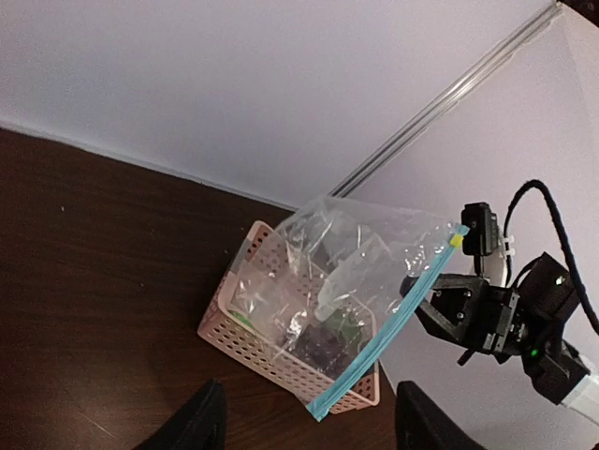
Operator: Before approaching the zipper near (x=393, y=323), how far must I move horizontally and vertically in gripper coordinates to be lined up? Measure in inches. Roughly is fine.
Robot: Right 2 inches / down 3 inches.
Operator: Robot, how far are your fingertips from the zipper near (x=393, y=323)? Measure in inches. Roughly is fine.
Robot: 6 inches.
